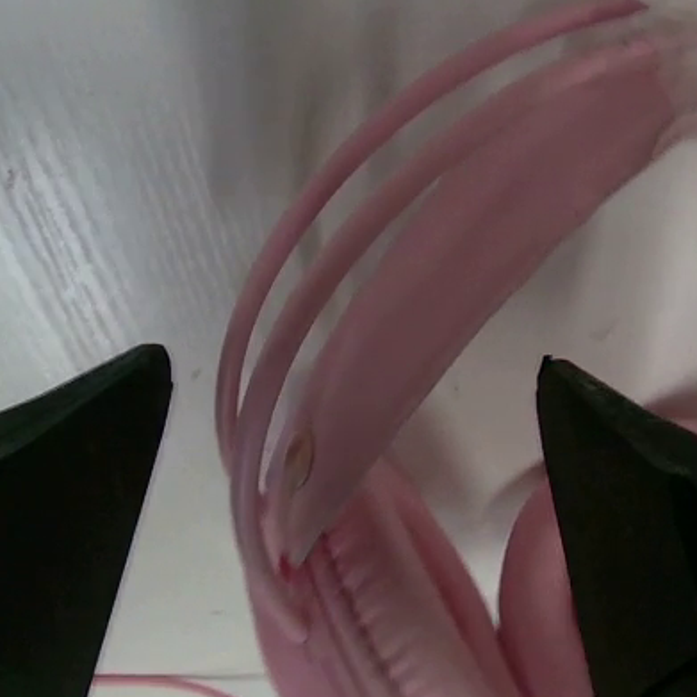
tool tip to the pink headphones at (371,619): 54 mm.
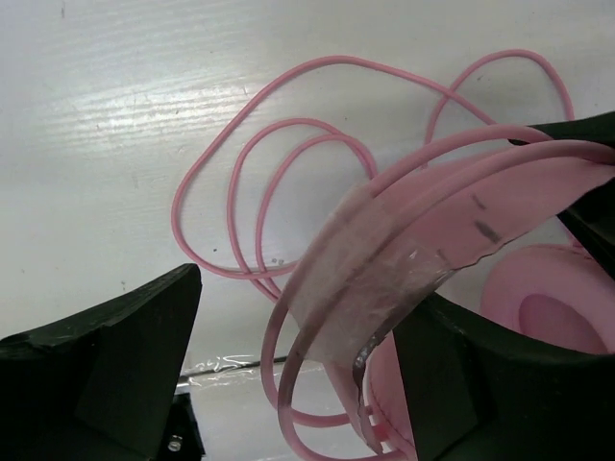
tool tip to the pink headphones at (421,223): 56 mm.
